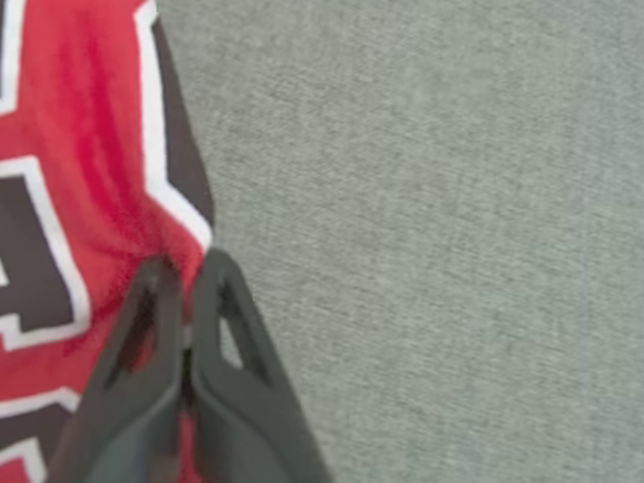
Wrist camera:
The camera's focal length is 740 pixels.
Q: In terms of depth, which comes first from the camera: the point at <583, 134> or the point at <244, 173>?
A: point at <244, 173>
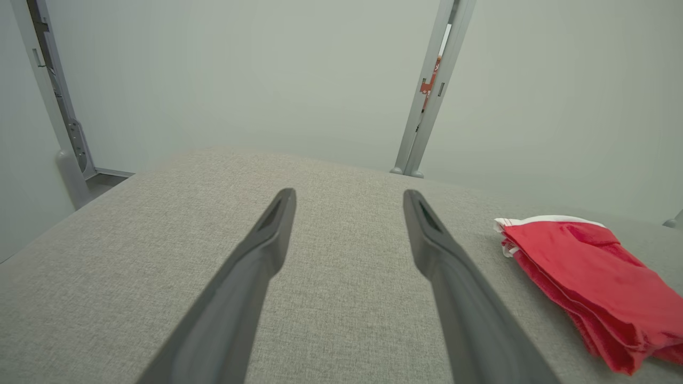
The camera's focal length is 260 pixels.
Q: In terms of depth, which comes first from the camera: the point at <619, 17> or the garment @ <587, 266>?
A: garment @ <587, 266>
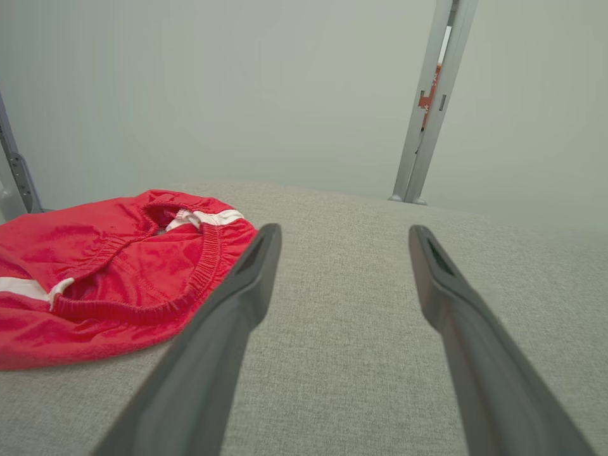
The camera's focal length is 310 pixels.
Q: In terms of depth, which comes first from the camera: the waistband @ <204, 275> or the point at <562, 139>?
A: waistband @ <204, 275>
